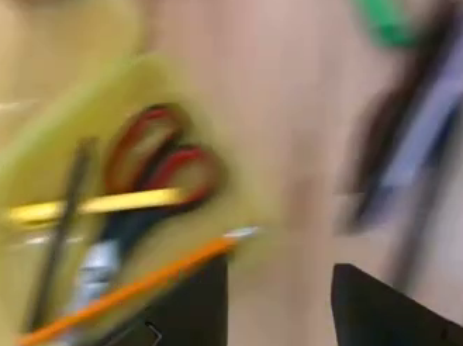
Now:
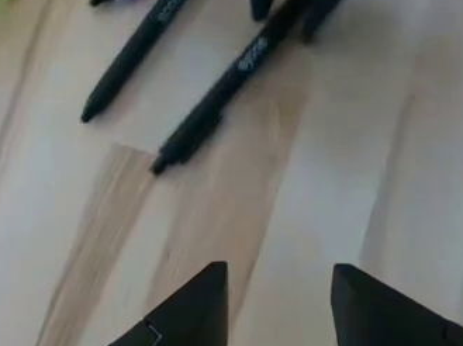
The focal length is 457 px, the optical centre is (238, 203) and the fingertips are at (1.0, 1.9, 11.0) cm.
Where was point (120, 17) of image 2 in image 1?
[373, 237]
